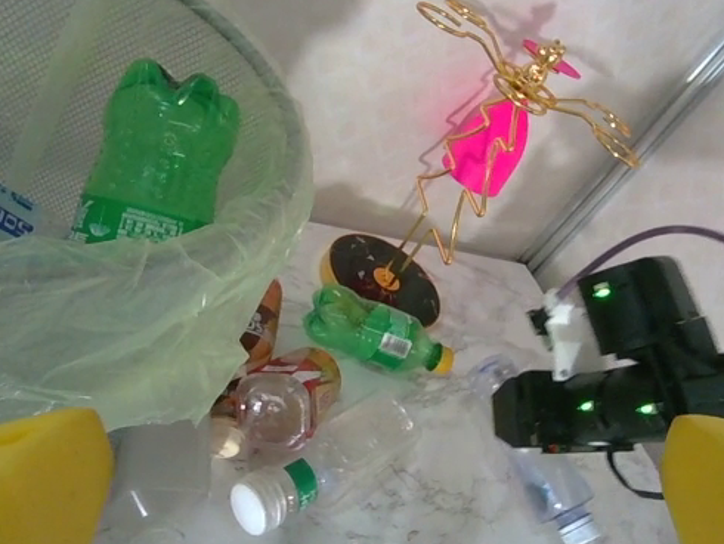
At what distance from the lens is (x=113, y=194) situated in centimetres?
25.6

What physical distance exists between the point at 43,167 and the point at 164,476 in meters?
0.205

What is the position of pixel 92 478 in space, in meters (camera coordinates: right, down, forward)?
(-0.043, 0.033, 0.093)

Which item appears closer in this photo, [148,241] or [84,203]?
[148,241]

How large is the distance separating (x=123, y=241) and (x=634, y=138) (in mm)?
857

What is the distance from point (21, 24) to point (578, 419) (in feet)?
1.457

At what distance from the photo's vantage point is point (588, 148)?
83.9 centimetres

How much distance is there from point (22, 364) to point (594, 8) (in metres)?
0.708

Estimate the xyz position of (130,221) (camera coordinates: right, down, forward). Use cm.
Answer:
(-10.1, -2.2, 25.5)

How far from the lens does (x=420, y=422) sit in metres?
0.579

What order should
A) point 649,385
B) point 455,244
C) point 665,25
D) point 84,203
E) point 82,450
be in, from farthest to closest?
point 455,244 > point 665,25 > point 649,385 > point 84,203 > point 82,450

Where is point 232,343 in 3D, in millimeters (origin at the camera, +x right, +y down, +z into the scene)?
(-47, 26, 213)

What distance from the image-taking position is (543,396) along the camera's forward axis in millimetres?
464

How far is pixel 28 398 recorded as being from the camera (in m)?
0.132

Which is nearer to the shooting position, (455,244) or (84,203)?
(84,203)

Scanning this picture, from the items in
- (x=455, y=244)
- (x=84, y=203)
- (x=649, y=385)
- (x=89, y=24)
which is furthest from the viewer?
(x=455, y=244)

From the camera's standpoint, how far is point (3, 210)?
33.6 cm

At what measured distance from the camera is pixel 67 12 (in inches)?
12.08

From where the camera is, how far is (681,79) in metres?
0.786

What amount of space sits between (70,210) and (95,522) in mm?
322

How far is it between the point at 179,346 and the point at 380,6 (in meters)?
0.505

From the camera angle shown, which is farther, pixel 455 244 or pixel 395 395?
pixel 455 244

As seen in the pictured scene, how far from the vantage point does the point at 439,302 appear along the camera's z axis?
2.456 feet
